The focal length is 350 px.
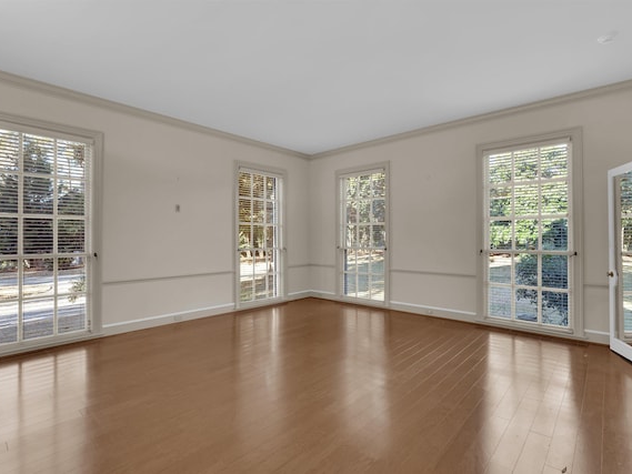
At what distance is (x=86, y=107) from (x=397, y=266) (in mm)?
5140

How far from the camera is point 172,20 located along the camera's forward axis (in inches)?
111

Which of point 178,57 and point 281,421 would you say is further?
point 178,57

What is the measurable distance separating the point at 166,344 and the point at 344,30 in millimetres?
3878

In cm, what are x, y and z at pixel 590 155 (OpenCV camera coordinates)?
(334, -99, 434)

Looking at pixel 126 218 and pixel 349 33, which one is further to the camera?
pixel 126 218

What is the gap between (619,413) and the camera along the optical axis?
8.42 feet

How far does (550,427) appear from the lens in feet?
7.74

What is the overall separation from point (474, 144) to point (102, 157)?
5209mm

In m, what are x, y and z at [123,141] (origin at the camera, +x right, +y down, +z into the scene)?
(-2.62, -1.30, 4.62)

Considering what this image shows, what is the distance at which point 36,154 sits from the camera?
3.90 metres

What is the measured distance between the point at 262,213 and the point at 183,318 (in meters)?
2.35

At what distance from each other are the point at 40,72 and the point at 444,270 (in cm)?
581

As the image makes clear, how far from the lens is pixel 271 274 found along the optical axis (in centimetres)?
667

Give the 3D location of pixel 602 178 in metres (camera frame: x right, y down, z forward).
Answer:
(3.43, -0.71, 4.27)

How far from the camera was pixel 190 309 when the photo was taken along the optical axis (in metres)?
5.33

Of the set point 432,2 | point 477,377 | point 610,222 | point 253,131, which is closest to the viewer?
point 432,2

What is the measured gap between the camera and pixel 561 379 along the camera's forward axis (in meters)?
3.19

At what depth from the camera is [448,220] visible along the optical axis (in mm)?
5497

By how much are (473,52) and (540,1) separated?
0.72 metres

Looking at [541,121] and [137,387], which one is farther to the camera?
[541,121]

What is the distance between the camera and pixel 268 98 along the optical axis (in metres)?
4.41

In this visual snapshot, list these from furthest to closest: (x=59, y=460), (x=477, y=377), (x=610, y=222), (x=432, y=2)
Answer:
(x=610, y=222)
(x=477, y=377)
(x=432, y=2)
(x=59, y=460)
